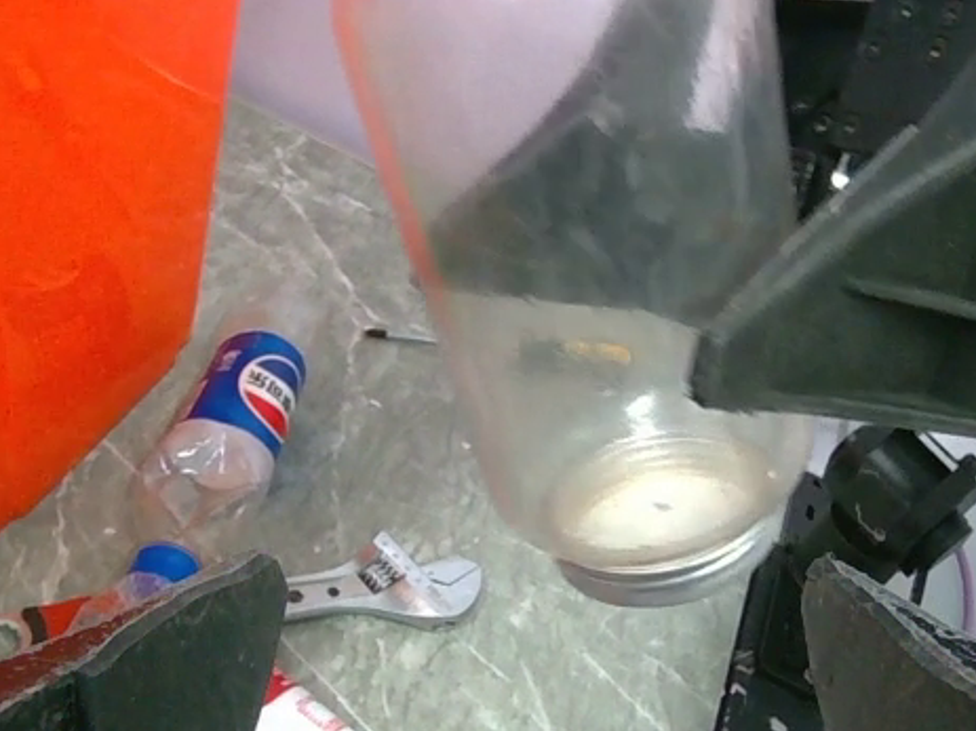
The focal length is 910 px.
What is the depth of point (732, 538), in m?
0.176
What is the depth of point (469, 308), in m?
0.154
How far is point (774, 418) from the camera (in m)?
0.167
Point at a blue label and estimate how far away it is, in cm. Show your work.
Position in the image: (251, 382)
Opposite edges: (210, 368), (294, 403)
Size in pixels = sqrt((294 - 210)**2 + (403 - 368)**2) = 91 px
Real size ~ 4.9 cm
Distance from the camera = focal length * real size / size in pixels = 910 * 4.9 / 91 = 49.0 cm
